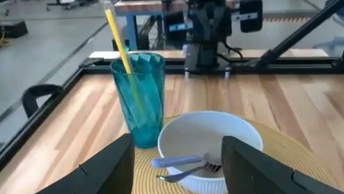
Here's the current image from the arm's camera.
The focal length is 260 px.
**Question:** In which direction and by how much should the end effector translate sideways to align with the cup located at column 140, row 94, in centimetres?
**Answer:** 4.3 centimetres left

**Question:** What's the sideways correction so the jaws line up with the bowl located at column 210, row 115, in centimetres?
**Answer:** 7.7 centimetres right

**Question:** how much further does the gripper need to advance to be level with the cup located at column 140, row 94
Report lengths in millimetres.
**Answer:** 314 millimetres

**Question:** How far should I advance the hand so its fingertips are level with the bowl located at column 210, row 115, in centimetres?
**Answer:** 32.7 centimetres

